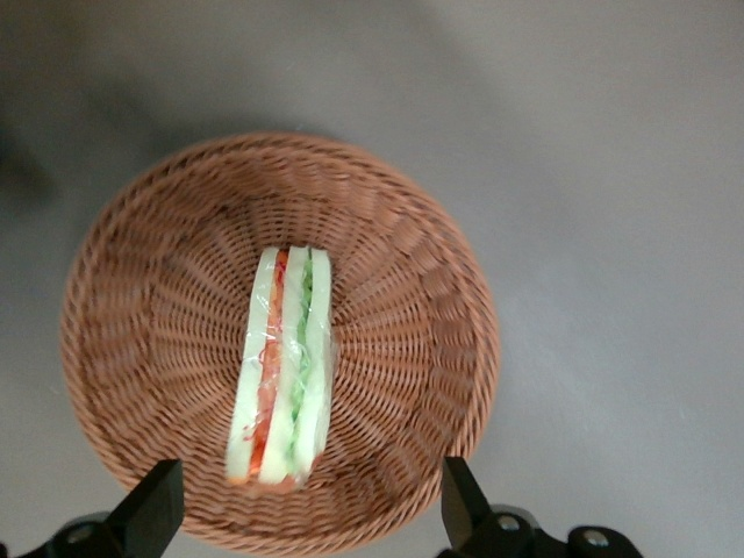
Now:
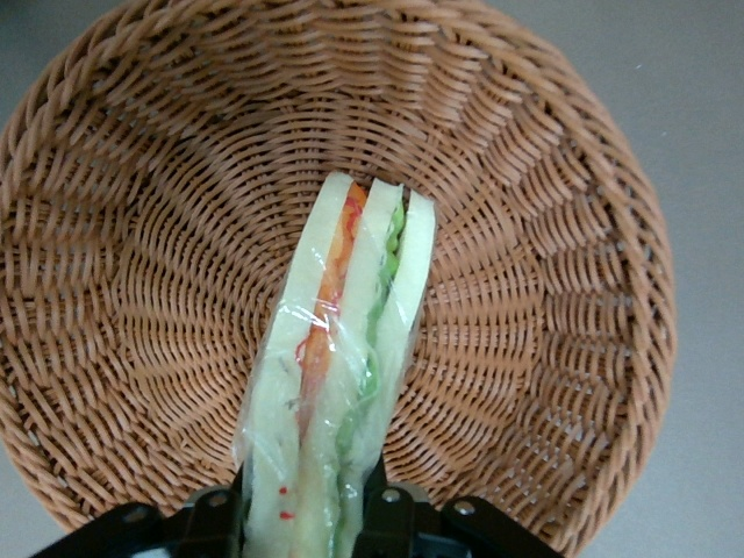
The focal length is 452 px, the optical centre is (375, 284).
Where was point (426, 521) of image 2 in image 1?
on the gripper
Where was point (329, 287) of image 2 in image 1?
[273, 317]
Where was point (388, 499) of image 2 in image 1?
on the gripper
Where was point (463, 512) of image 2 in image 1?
on the gripper
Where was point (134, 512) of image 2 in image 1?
on the gripper
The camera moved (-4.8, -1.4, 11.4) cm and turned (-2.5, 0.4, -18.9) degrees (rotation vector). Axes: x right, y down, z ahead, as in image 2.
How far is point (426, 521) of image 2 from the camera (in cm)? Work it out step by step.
Same point in image 1: it moves with the camera, so can't triangulate
Depth ≈ 10.9 cm
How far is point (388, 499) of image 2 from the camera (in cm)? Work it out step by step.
Same point in image 1: it moves with the camera, so can't triangulate
Depth ≈ 11.4 cm
